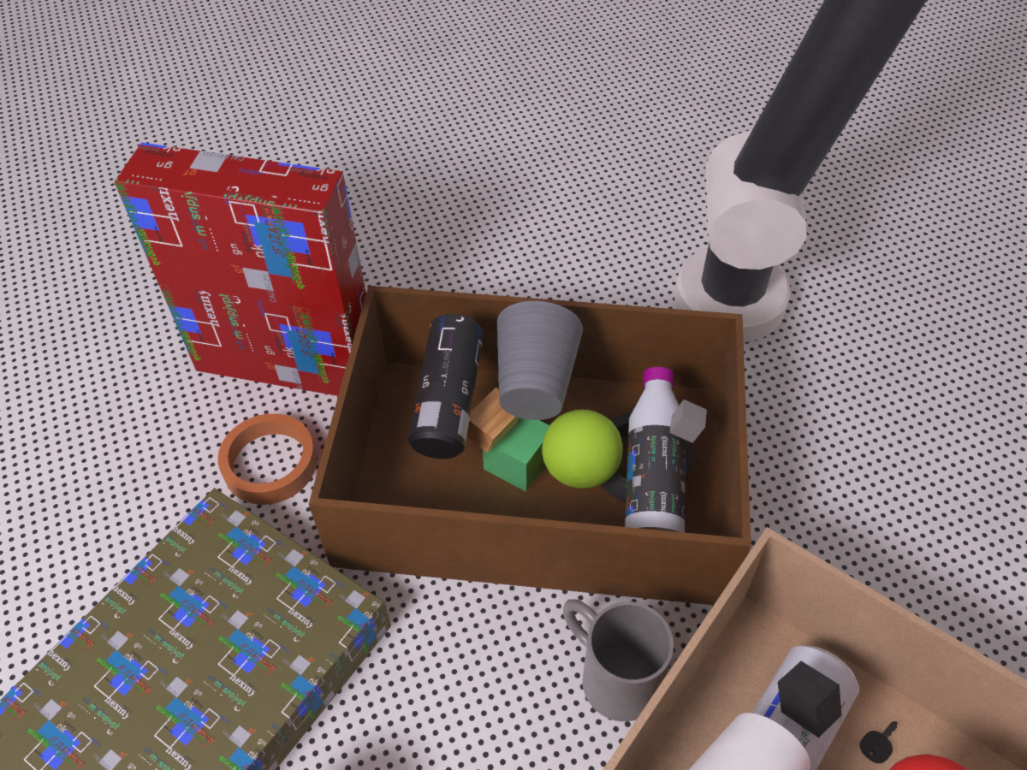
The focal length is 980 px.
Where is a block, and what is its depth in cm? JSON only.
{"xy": [810, 698], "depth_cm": 75.2}
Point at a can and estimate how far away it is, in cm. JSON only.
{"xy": [446, 387], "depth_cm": 90.6}
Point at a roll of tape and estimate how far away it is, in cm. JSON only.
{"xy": [254, 432], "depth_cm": 103.0}
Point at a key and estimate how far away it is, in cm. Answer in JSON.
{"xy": [878, 744], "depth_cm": 83.4}
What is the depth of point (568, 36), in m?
1.48
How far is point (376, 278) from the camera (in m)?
1.18
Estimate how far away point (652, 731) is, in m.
0.82
